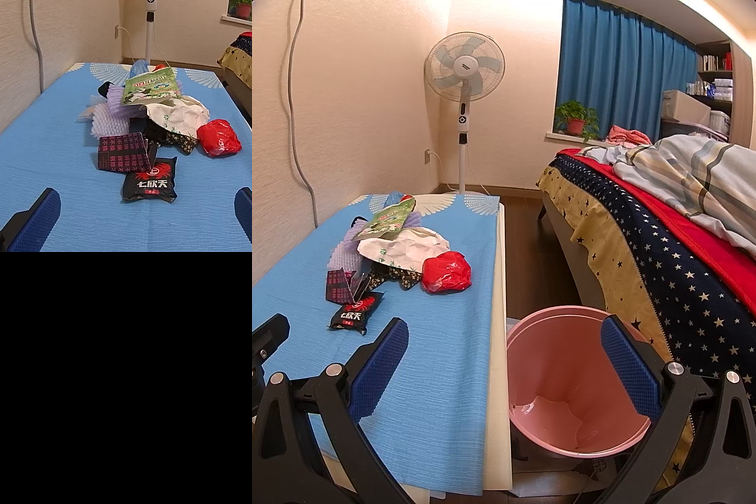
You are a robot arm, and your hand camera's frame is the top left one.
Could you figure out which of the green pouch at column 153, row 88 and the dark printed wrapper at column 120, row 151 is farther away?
the green pouch
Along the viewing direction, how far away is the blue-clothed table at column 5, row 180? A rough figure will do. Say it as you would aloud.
twenty-five centimetres
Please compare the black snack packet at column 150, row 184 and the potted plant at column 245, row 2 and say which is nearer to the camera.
the black snack packet
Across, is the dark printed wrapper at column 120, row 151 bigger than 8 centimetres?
no
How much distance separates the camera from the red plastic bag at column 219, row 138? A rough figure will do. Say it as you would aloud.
thirty-four centimetres
